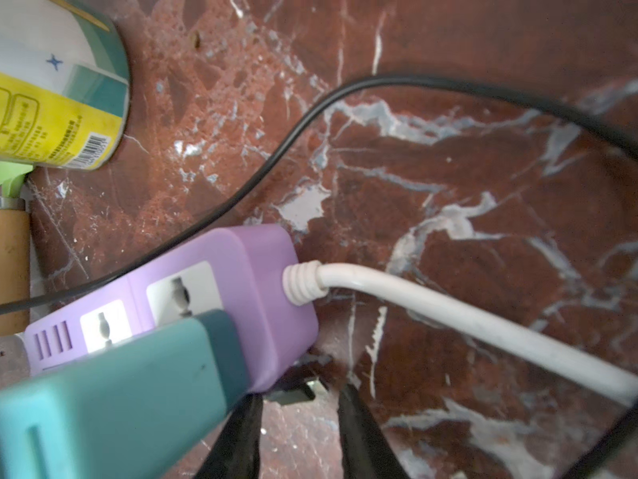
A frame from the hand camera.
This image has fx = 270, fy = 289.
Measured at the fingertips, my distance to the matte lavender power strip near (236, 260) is 5.1cm.
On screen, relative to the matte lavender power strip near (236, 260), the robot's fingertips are lower.
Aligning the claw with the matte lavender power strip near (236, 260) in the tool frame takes 1.9cm left and 4.7cm up.
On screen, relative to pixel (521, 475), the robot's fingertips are higher.
